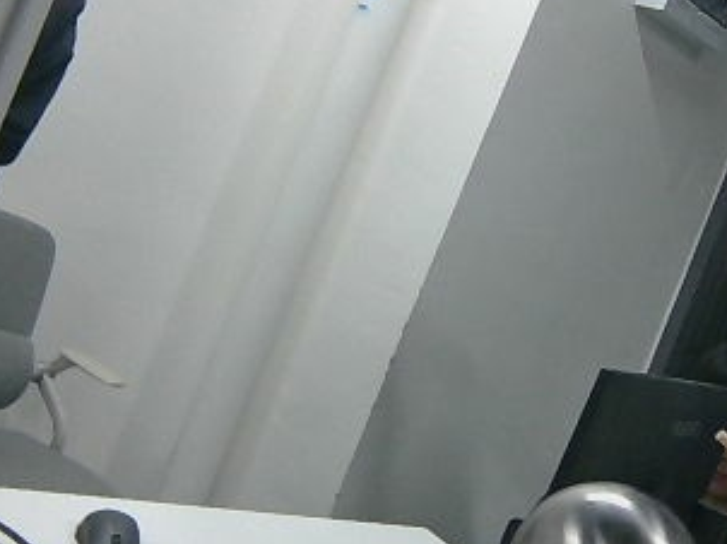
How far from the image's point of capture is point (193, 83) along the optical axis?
2.806m

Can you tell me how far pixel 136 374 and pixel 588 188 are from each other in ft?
4.099

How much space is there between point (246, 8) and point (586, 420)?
6.669 ft

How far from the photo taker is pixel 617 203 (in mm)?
2814

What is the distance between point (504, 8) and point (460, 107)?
245mm

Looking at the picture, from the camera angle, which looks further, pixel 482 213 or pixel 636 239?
pixel 636 239

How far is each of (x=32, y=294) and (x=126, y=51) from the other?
1.952 feet

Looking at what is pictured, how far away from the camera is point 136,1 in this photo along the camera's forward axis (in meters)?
2.661

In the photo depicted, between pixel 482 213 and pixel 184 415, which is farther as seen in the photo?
pixel 184 415

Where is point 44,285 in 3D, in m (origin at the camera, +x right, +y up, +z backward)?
(-0.710, -0.027, -2.662)

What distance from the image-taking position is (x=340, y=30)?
287.9cm

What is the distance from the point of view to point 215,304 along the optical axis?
9.573 ft

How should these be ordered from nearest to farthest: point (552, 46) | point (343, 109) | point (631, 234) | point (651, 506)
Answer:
1. point (651, 506)
2. point (552, 46)
3. point (343, 109)
4. point (631, 234)

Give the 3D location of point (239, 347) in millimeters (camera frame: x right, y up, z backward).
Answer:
(-291, -180, -2765)

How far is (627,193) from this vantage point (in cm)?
282.0

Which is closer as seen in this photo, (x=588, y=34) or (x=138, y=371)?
(x=588, y=34)

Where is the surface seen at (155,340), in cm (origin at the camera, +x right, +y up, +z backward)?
(-52.5, -17.3, -299.1)

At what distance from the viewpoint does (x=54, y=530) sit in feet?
4.525

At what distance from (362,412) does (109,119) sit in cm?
91.5

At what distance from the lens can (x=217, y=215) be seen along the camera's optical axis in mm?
2978

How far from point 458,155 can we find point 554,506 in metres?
2.382

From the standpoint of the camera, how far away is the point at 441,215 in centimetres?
250.4

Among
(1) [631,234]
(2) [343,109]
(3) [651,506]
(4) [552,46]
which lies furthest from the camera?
(1) [631,234]
